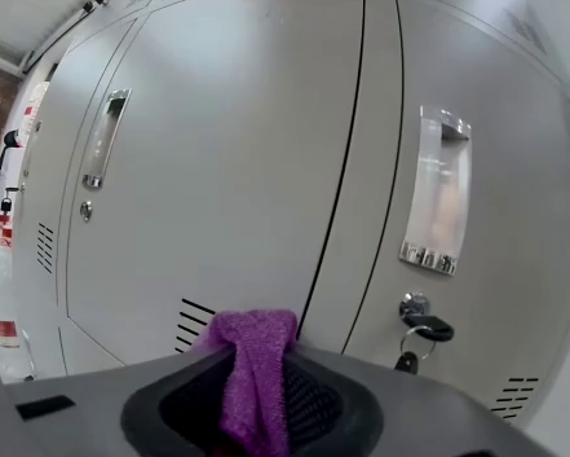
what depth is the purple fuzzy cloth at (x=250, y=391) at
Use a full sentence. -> Seen from the camera, the purple fuzzy cloth at (x=250, y=391) lies at a depth of 0.071 metres.
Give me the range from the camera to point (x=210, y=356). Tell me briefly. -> The distance from the camera to point (x=210, y=356) is 0.077 metres.
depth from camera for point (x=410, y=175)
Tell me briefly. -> The range from the camera to point (x=410, y=175) is 0.110 metres.
